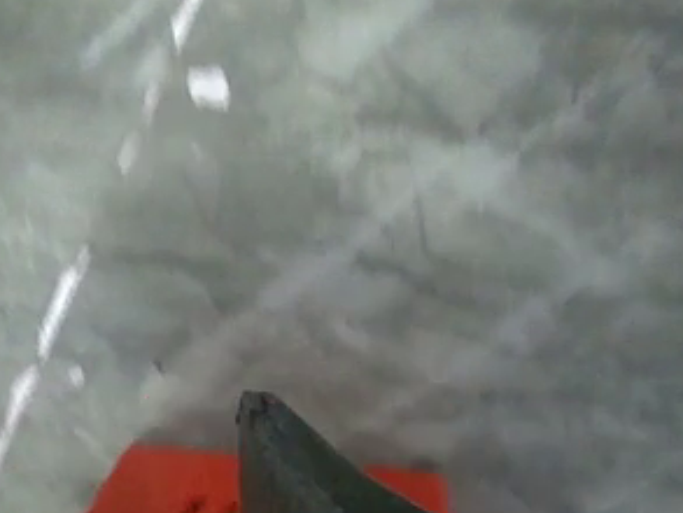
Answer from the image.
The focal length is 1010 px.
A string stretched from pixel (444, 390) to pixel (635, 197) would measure 4.4 cm.
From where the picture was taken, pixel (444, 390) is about 18.5 cm away.
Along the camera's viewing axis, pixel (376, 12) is 16.9 cm out.
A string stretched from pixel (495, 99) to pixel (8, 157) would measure 8.5 cm.
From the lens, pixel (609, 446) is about 18.6 cm away.
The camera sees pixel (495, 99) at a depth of 17.2 cm.
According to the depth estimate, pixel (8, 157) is 17.9 cm from the camera.
